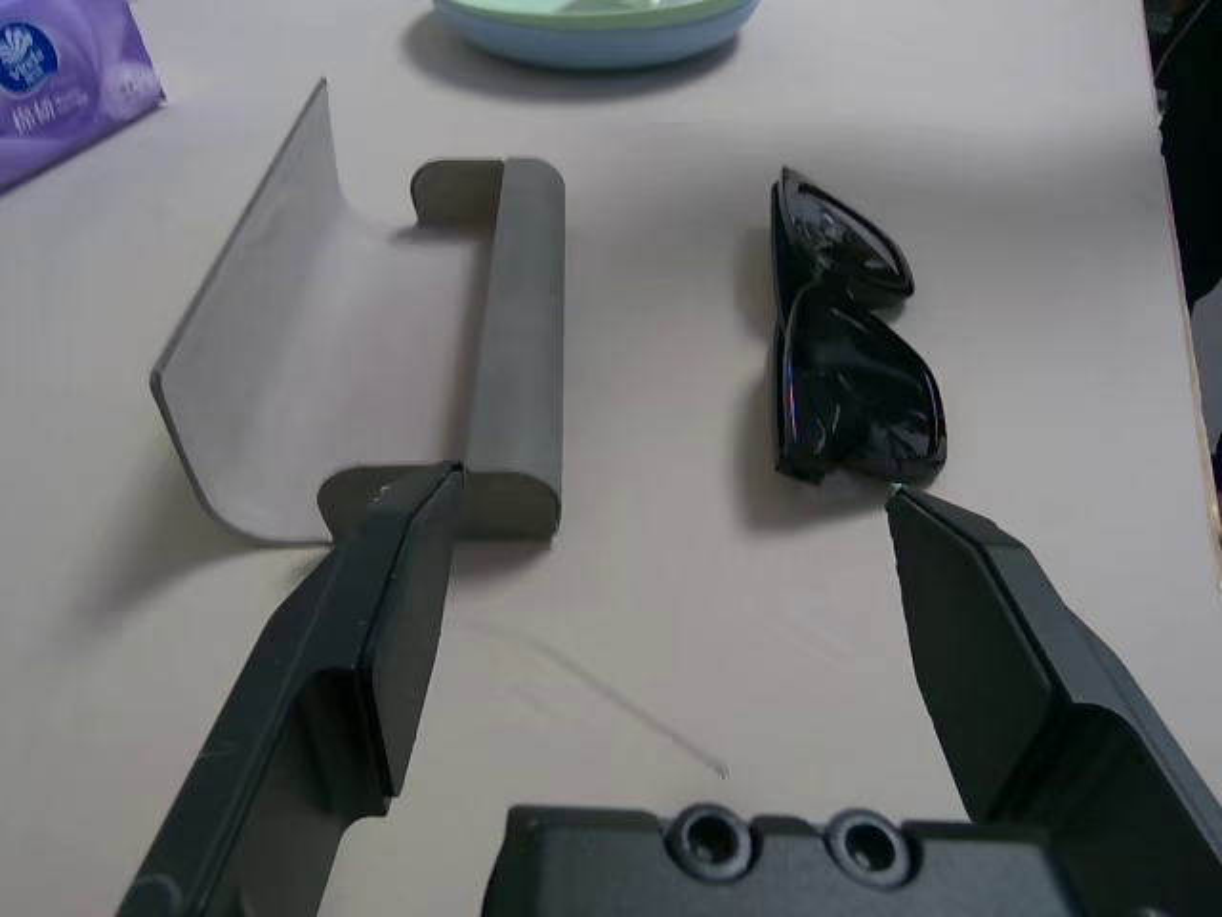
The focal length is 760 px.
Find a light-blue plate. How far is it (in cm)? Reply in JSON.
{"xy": [548, 33], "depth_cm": 37.2}
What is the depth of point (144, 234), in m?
0.294
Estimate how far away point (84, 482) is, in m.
0.211
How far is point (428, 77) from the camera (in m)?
0.397
